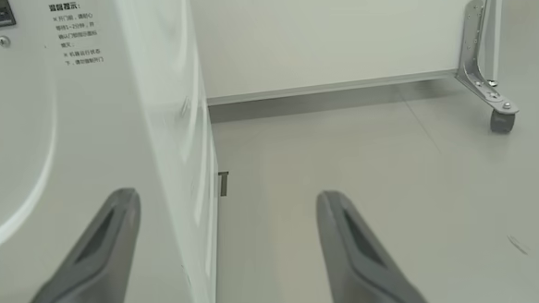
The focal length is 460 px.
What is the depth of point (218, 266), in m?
0.744
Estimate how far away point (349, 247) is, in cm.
8.9
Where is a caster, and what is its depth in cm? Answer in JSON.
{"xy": [500, 118], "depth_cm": 93.0}
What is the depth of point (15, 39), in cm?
35.0
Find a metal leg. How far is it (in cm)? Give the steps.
Position in the image: (471, 79)
Opposite edges: (463, 18), (499, 131)
Size in pixels = sqrt((499 - 463)^2 + (131 - 18)^2) = 119 px
Real size: about 26.7 cm
Distance = focal length * real size / size in pixels = 460 * 26.7 / 119 = 103.2 cm
